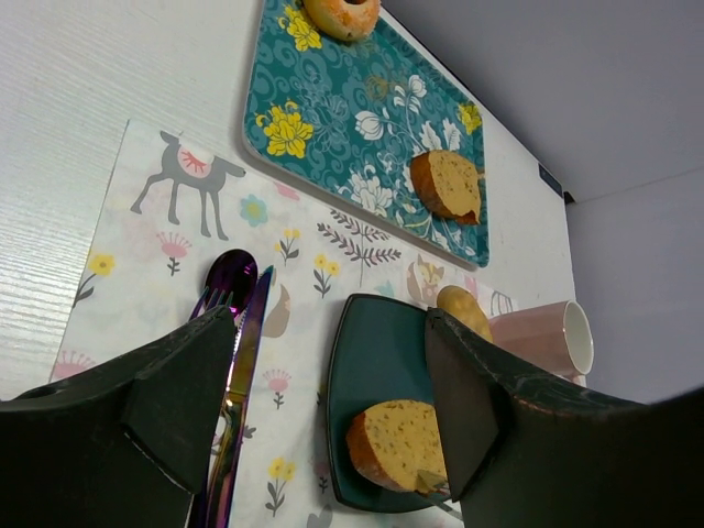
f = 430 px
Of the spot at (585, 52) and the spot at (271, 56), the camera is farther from the spot at (585, 52).
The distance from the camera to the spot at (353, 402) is 14 in.
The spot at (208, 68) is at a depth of 14 in.
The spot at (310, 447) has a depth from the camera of 14 in.
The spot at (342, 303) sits 16 in from the camera.
